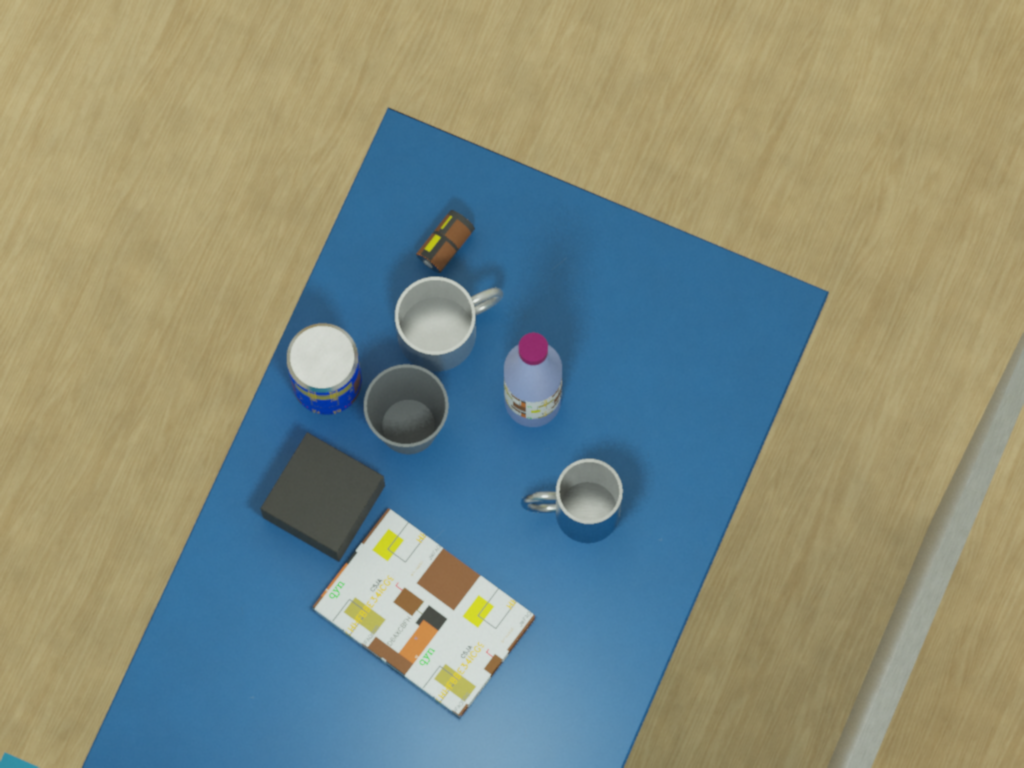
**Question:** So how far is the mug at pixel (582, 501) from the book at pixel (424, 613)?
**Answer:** approximately 0.7 ft

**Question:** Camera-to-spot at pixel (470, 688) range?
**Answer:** approximately 13.8 ft

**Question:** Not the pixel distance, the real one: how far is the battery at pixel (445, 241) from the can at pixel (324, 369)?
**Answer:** approximately 0.7 ft

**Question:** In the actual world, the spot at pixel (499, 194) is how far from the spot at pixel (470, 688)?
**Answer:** approximately 1.8 ft

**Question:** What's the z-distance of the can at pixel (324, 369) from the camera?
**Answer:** approximately 13.8 ft

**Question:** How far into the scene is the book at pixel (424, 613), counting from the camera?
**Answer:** approximately 13.9 ft

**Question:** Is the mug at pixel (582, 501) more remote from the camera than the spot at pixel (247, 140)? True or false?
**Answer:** false

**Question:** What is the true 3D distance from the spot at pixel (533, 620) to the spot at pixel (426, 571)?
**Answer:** approximately 0.4 ft

